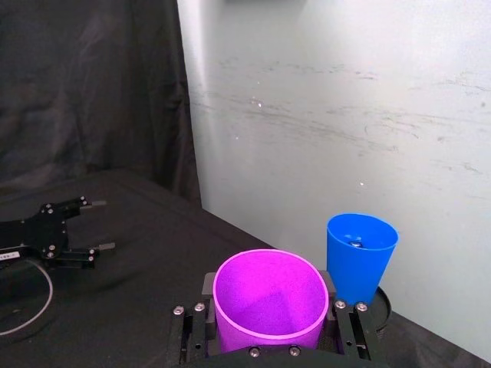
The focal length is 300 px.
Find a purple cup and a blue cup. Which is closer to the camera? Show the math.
Purple cup: pixel (270, 294), depth: about 16.6 cm
Blue cup: pixel (362, 241), depth: about 30.6 cm
Comparison: 16.6 < 30.6
Answer: purple cup
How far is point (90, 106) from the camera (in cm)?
78.2
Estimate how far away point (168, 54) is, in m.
0.880
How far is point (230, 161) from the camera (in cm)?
100.3
